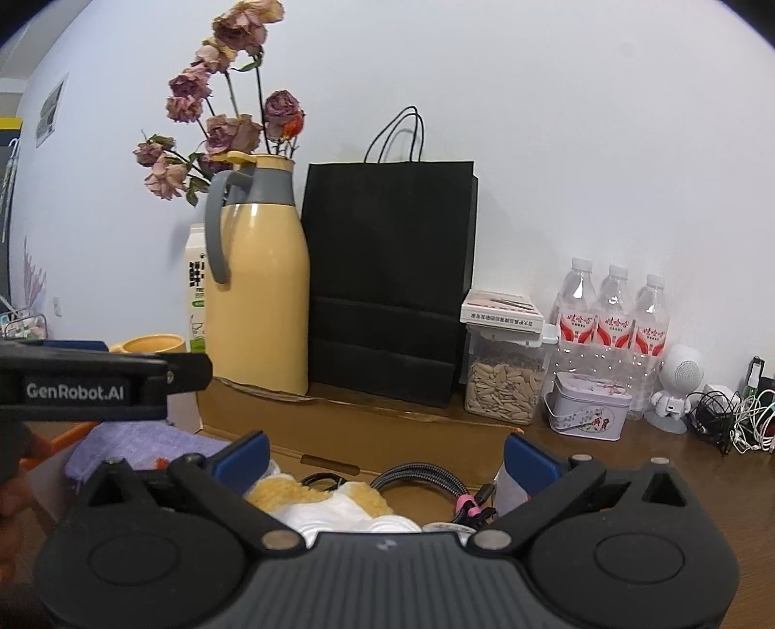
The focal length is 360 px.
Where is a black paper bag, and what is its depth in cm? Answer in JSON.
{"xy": [388, 232], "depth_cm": 46.0}
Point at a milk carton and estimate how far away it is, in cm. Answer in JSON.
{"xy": [194, 245], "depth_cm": 48.5}
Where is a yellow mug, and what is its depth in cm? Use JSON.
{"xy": [151, 343], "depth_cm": 42.3}
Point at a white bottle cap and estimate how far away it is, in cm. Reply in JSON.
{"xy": [580, 265], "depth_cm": 45.9}
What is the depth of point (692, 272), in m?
0.419
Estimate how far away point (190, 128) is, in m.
0.635
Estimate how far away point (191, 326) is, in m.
0.514
